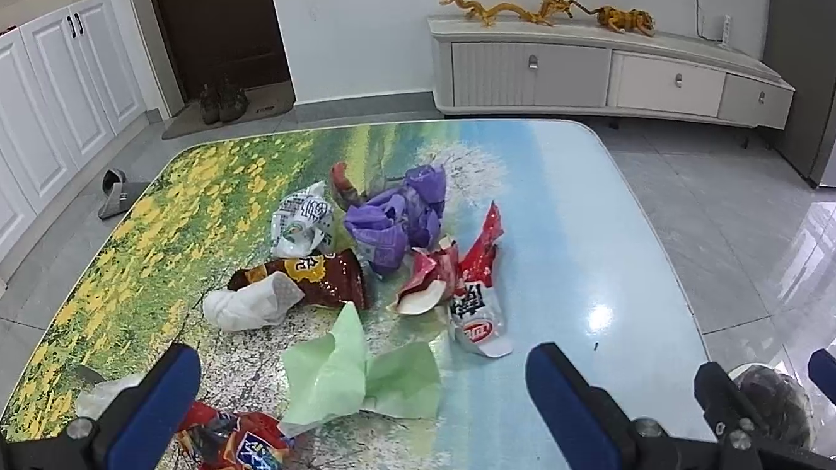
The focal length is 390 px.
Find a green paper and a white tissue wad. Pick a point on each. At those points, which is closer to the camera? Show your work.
Green paper: at (336, 377), depth ≈ 19.0 cm
White tissue wad: at (266, 300), depth ≈ 25.4 cm
Depths: 19.0 < 25.4
Closer: green paper
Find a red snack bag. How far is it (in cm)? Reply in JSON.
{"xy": [238, 451], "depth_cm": 15.9}
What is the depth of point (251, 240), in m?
0.35
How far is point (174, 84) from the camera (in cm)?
213.7
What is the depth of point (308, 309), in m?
0.28
